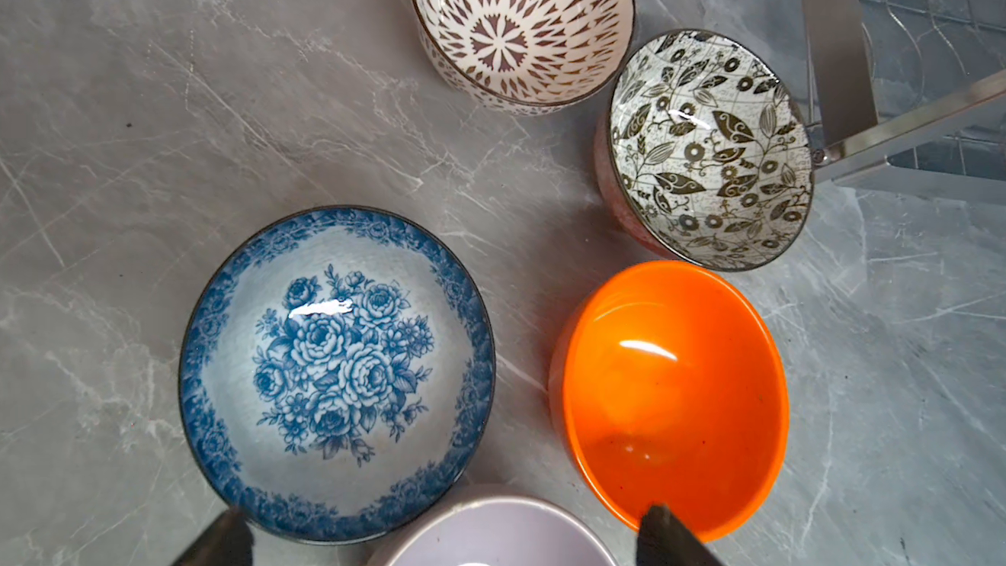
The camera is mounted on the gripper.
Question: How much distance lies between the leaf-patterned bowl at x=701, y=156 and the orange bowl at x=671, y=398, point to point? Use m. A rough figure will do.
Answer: 0.13 m

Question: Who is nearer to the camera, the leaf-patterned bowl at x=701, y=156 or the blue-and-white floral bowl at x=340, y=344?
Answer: The blue-and-white floral bowl

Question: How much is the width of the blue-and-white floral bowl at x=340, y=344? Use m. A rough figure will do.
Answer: 0.12 m

